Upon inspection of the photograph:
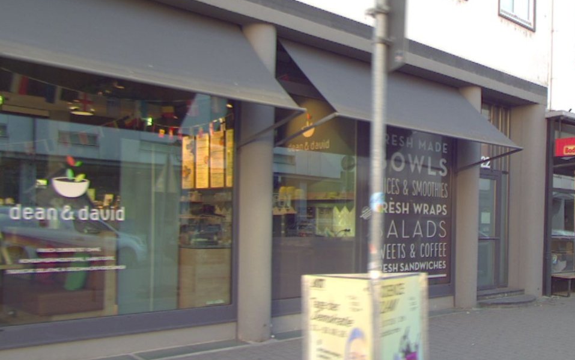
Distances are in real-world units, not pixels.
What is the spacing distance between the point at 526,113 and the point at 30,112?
8.82m

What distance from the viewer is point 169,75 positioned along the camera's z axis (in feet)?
19.4

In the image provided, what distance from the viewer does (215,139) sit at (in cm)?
812

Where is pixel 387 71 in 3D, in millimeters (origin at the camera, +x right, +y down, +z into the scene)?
(504, -520, 2987)

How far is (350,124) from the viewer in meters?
10.0

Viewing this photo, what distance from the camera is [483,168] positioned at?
37.1 feet

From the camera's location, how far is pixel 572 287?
11.5 m

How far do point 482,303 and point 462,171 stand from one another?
2300 millimetres

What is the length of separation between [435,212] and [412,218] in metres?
0.59

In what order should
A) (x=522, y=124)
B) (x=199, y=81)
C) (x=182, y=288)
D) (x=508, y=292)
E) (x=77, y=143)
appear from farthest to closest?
(x=77, y=143) > (x=182, y=288) > (x=522, y=124) > (x=508, y=292) > (x=199, y=81)

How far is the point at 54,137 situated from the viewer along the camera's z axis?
23982 mm

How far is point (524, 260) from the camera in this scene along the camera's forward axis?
453 inches

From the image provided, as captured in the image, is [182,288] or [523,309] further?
[182,288]

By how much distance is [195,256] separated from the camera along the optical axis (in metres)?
13.2

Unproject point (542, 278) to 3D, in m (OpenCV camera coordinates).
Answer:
(5.18, 1.90, 11.46)

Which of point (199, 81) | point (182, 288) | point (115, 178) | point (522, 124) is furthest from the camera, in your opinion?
point (115, 178)

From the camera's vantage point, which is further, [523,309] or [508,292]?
[508,292]

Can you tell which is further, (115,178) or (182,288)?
(115,178)

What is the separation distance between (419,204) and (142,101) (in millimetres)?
4633

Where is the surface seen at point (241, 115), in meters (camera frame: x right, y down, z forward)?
(-0.56, -0.78, 7.79)

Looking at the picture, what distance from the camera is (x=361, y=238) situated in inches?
355

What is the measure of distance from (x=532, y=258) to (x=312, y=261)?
5.43 metres

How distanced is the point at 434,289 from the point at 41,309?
6.74 metres
